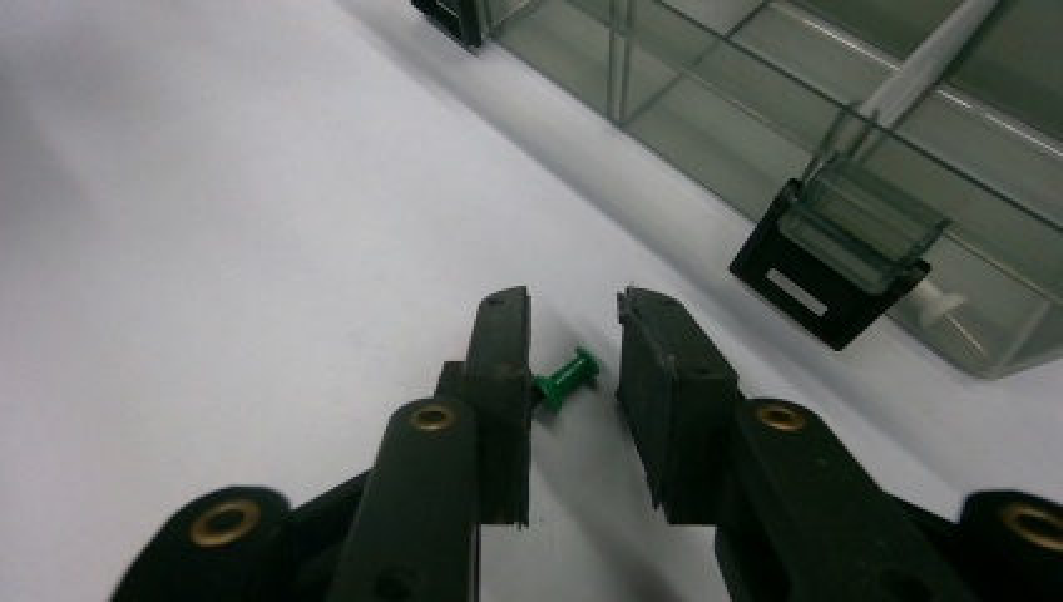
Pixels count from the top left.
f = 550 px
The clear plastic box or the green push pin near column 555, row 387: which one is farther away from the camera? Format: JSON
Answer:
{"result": "clear plastic box"}
